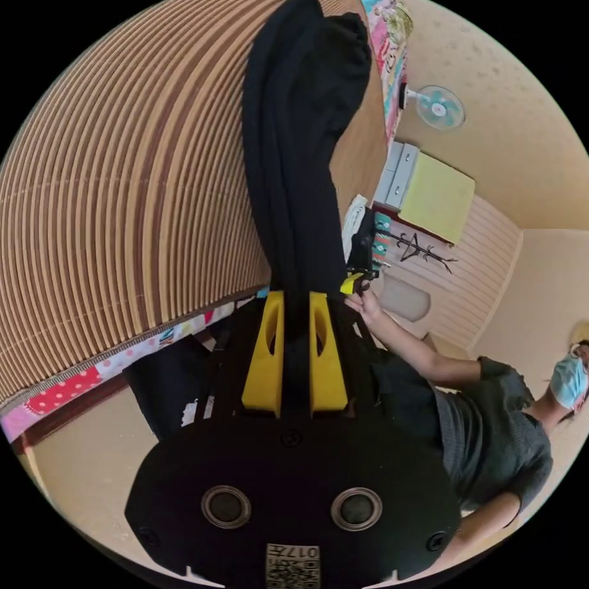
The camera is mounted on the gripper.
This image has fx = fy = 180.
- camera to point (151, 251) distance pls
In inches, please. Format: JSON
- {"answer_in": 5.7}
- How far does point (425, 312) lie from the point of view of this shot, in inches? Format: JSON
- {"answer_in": 85.7}
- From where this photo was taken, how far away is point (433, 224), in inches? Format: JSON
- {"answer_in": 61.6}
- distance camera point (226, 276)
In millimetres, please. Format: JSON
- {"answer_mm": 264}
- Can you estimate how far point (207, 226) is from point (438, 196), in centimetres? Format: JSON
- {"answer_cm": 230.8}
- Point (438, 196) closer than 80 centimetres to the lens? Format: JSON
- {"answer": false}
